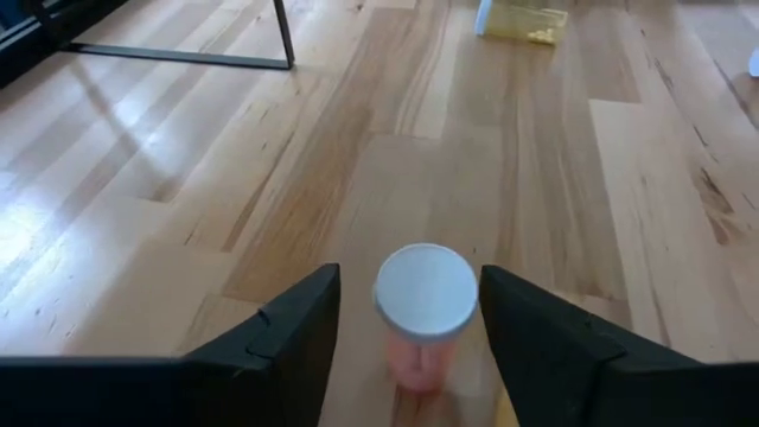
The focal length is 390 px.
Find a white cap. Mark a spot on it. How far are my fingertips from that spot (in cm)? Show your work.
Where the fingertips would meet: pixel (417, 283), depth ≈ 11.0 cm
White cap: pixel (425, 285), depth ≈ 9.7 cm
Ahead = object depth − fingertip depth = 9.7 − 11.0 = -1.3 cm
Right of the fingertips ≈ 0.1 cm
Down from the fingertips ≈ -0.2 cm
Total distance = √(ahead² + right² + down²) = √((-1.3)² + 0.1² + (-0.2)²) = 1.3 cm
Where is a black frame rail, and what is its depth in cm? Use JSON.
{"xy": [67, 46], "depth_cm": 30.7}
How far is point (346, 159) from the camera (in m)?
0.215
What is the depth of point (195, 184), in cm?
20.7
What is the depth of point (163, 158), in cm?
22.1
